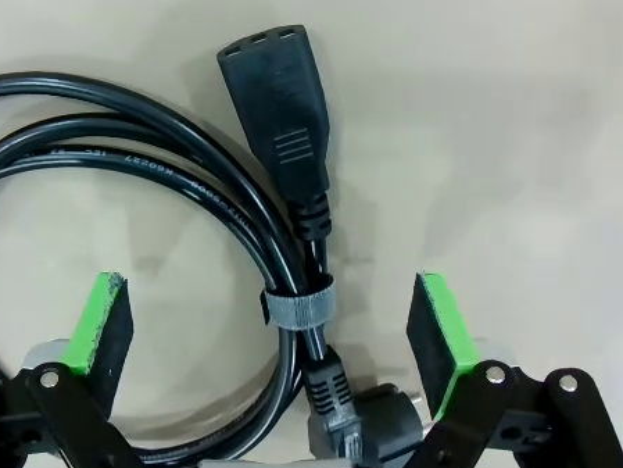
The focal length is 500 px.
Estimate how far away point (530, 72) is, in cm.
13.6
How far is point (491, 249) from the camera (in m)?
0.16
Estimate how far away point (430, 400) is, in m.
0.11
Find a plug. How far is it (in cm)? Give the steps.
Position in the image: (269, 71)
Edge pixels: (252, 149), (327, 122)
Size in the image = sqrt((327 - 252)^2 + (149 - 122)^2) = 80 px
Physical size ≈ 2.1 cm
Distance from the camera = focal length * physical size / size in the image = 500 * 2.1 / 80 = 13.1 cm
